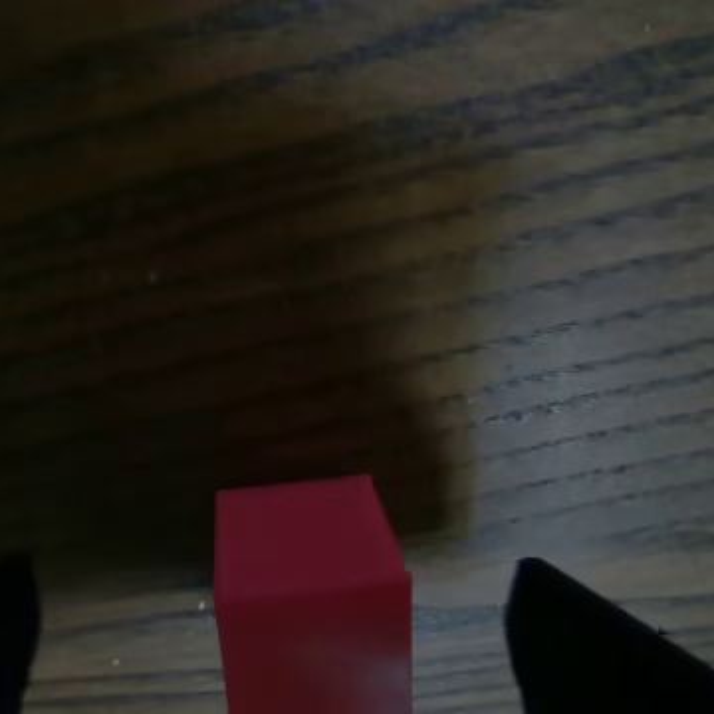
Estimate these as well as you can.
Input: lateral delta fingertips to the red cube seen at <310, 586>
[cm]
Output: 0.6 right
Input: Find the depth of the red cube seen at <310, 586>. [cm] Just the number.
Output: 8.0
